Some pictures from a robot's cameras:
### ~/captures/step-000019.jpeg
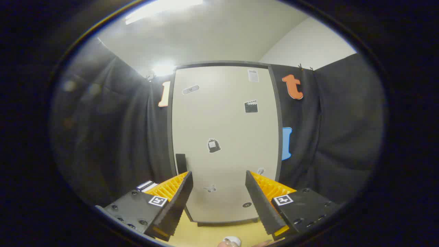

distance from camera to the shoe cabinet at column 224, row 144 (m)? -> 0.326 m
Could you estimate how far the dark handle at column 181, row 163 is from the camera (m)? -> 0.312 m
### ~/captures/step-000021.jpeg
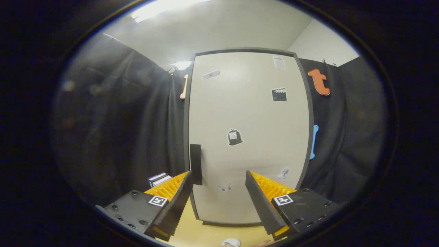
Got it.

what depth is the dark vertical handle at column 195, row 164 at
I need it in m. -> 0.287 m
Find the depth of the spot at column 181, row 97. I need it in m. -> 0.946 m
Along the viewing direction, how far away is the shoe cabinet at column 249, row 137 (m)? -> 0.274 m
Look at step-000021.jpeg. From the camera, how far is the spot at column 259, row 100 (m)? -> 0.270 m
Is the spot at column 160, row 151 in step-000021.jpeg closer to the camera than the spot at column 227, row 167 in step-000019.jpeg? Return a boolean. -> false
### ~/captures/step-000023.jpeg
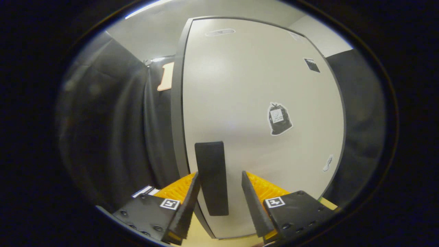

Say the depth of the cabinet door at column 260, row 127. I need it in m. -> 0.141 m
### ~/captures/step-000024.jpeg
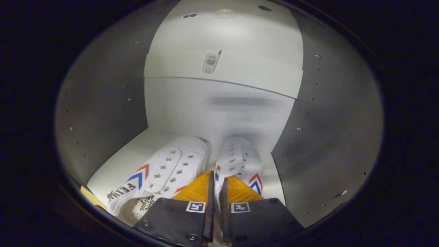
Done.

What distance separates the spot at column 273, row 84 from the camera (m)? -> 0.192 m
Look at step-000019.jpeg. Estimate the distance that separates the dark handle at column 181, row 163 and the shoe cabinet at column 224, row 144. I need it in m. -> 0.151 m
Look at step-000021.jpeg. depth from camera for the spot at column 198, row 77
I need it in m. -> 0.305 m
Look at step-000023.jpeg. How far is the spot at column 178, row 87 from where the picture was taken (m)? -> 0.137 m
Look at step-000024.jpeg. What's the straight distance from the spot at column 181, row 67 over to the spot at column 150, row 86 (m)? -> 0.098 m
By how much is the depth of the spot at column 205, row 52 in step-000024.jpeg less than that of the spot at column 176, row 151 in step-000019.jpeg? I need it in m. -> 0.149 m
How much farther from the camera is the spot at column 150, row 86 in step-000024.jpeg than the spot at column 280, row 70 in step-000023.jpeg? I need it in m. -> 0.079 m
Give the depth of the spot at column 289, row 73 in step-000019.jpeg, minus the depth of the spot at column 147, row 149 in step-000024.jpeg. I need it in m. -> 0.628 m
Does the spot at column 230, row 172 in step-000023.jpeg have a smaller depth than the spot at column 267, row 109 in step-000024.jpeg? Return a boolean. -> true
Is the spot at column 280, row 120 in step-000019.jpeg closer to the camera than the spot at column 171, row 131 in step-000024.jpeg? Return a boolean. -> false
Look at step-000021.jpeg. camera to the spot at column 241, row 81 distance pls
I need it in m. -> 0.280 m
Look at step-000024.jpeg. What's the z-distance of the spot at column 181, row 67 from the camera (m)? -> 0.195 m
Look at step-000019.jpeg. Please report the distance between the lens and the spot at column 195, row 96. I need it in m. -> 0.334 m
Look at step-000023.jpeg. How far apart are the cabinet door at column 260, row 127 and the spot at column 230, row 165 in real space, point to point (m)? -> 0.070 m
